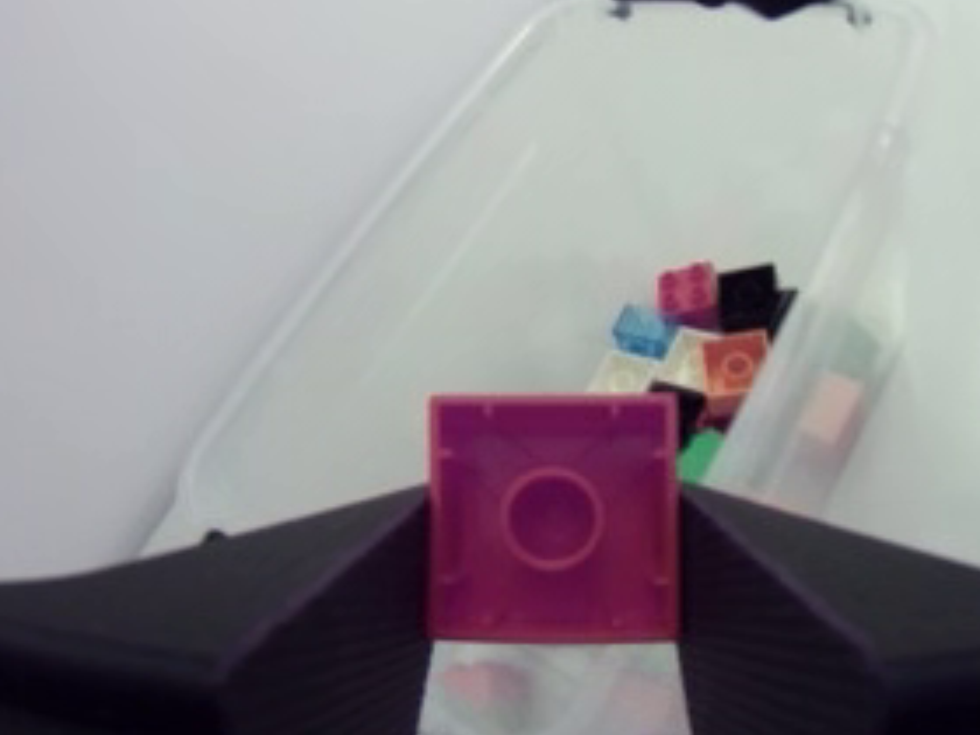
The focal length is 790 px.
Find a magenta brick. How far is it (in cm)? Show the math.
Location: (551, 460)
Opposite edges: (552, 397), (552, 642)
Span in the image = 642 − 397 = 245 px
Real span ≈ 3.1 cm
Distance from the camera = focal length × real span / span in the image = 790 × 3.1 / 245 = 10.0 cm
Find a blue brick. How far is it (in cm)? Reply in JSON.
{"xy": [642, 330], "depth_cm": 40.6}
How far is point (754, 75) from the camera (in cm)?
31.9
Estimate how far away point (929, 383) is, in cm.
35.1
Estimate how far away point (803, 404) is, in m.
0.198
